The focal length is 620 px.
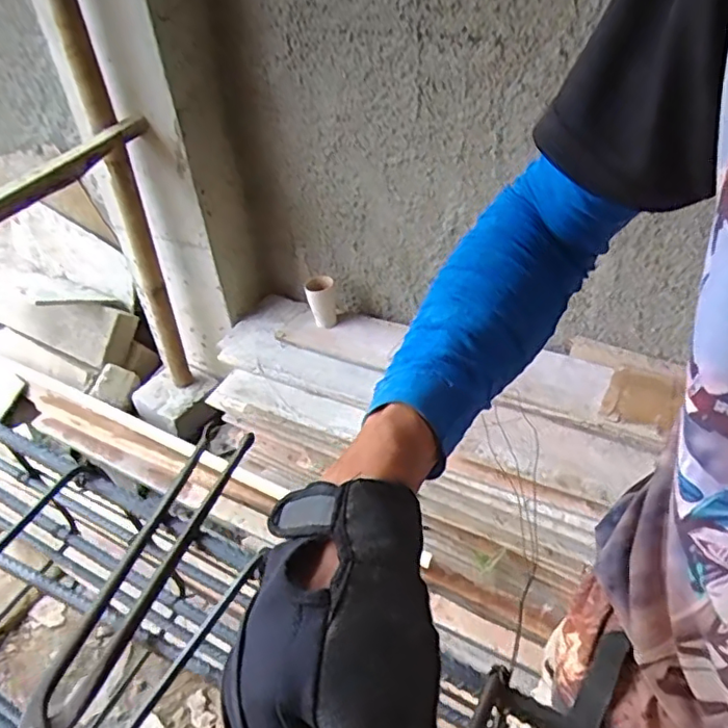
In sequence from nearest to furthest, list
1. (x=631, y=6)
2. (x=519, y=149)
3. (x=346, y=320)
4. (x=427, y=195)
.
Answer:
(x=631, y=6), (x=519, y=149), (x=427, y=195), (x=346, y=320)

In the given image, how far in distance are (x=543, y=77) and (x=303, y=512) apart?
43.48 inches

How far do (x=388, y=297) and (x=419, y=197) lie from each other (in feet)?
1.03

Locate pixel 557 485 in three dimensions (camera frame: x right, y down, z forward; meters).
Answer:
(0.384, 0.240, 1.228)

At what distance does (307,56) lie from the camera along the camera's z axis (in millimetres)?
1382

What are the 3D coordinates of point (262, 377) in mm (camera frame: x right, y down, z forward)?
(-263, 34, 1613)

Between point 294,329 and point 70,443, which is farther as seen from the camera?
point 70,443

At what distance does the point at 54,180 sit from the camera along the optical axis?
1.46 m

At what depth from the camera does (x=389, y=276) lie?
5.275 ft

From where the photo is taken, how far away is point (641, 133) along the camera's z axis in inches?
11.08

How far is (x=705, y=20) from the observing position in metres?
0.24

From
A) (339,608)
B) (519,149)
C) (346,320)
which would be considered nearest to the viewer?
(339,608)

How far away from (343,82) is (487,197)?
407mm

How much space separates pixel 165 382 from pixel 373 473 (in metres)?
1.76

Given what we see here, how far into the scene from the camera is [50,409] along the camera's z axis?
1.94 m

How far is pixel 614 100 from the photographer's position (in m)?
0.29

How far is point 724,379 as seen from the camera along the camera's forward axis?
247 millimetres

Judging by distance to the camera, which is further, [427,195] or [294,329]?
[294,329]

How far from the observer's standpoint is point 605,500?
1200 millimetres

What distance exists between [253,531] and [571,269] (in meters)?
1.29

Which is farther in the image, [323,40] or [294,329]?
[294,329]

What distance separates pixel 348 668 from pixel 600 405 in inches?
46.75

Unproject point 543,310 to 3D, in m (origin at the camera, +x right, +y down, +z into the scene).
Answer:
(0.109, -0.032, 0.376)
